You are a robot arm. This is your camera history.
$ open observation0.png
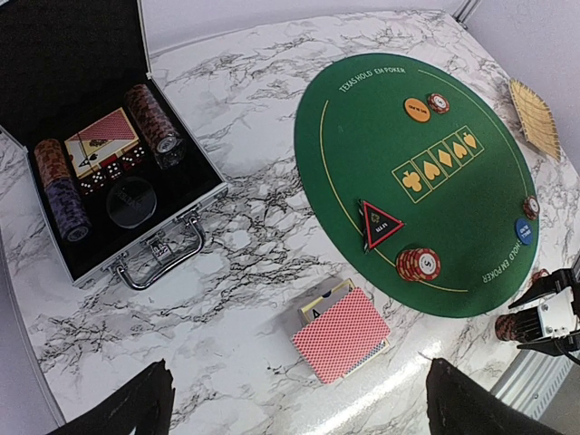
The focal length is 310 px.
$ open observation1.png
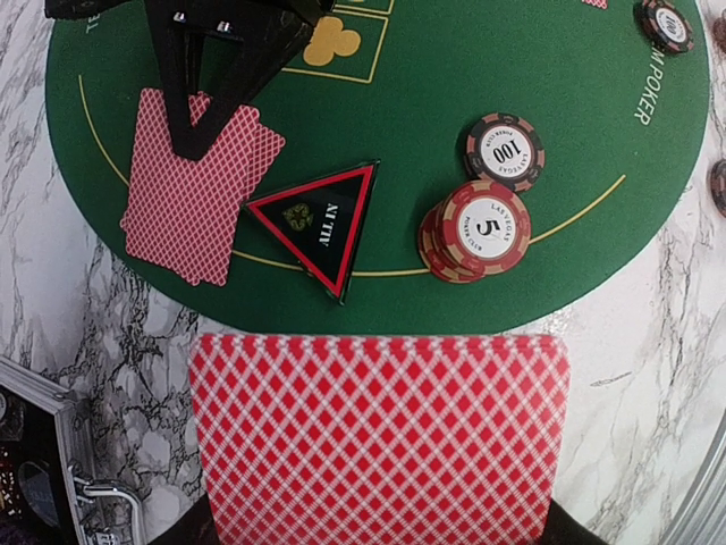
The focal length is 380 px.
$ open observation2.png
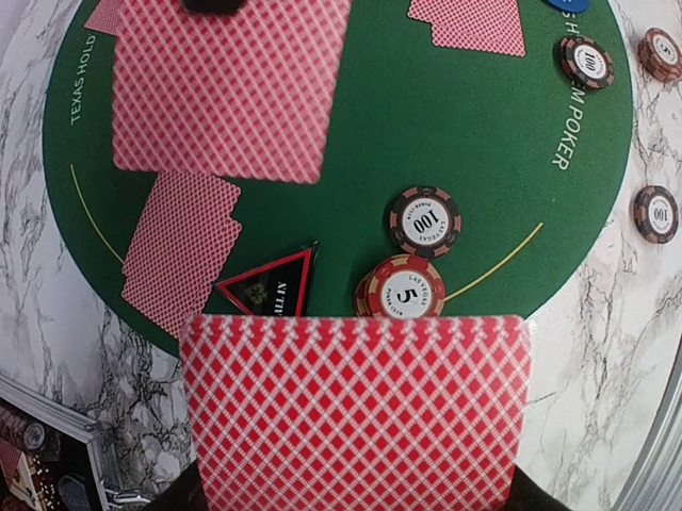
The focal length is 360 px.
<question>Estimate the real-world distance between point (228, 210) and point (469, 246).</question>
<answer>~145 mm</answer>
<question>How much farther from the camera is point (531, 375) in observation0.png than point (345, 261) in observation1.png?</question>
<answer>183 mm</answer>
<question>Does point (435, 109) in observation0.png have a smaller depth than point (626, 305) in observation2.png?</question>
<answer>No</answer>
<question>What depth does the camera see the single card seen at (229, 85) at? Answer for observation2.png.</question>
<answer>~69 mm</answer>
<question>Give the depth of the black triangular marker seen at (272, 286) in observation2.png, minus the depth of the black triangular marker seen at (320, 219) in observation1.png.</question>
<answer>30 mm</answer>
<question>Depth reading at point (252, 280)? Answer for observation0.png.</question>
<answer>~328 mm</answer>
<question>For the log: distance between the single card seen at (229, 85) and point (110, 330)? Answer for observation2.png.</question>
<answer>~234 mm</answer>
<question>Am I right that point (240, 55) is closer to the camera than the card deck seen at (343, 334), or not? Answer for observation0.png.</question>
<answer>No</answer>
